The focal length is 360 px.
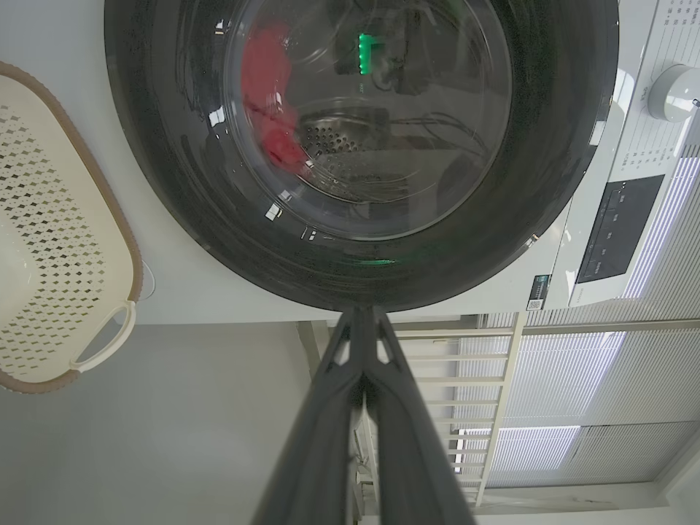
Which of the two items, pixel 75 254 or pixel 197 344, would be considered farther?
pixel 197 344

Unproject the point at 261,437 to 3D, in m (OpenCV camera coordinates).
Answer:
(-0.278, 0.554, 1.154)

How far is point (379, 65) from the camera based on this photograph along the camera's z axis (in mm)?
396

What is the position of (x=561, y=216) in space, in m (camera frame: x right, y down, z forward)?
(0.257, -0.055, 0.413)

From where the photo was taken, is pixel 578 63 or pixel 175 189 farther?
pixel 175 189

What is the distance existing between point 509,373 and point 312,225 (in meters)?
1.537

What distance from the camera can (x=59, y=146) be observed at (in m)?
0.398

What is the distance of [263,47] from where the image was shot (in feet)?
1.241

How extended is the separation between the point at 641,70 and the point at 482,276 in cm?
27.5

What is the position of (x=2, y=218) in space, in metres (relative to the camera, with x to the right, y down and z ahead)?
(-0.417, -0.053, 0.433)

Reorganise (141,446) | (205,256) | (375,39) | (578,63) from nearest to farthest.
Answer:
1. (578,63)
2. (375,39)
3. (205,256)
4. (141,446)

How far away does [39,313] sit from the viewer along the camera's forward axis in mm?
446

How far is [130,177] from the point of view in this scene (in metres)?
0.436

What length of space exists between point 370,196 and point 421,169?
7.3 centimetres

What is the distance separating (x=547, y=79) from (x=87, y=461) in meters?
0.772

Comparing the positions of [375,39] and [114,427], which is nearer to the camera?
[375,39]

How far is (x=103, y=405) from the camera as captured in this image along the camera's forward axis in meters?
0.576

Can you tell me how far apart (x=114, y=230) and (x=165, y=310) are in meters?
0.152

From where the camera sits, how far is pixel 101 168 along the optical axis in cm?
43.1

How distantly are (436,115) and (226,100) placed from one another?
0.773ft

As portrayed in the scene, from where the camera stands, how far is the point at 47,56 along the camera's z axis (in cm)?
36.0

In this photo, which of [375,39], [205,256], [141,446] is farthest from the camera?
[141,446]

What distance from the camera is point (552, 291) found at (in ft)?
1.571
